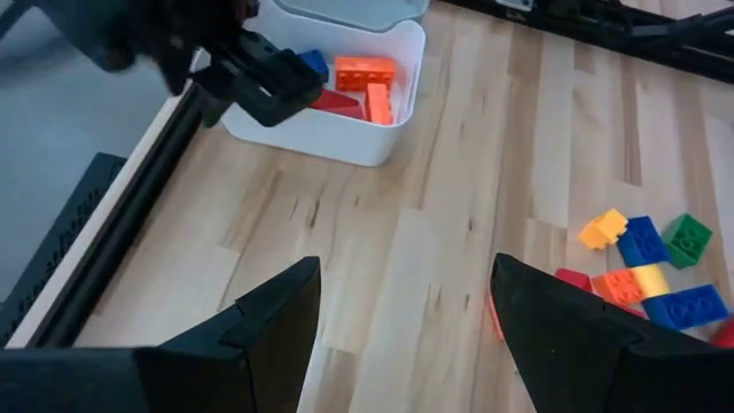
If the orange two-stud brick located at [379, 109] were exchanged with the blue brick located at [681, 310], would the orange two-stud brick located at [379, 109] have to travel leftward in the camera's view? no
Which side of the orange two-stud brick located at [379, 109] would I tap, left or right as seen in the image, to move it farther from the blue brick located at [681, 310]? right
